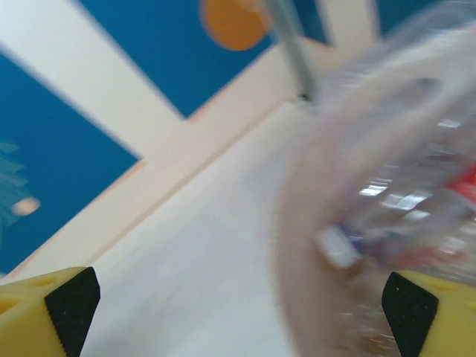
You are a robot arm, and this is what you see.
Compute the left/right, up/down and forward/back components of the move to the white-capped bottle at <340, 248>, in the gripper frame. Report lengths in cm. It's 7.4 centimeters right, 6.9 centimeters down and 10.0 centimeters forward.
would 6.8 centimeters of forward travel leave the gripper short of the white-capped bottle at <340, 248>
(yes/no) Yes.
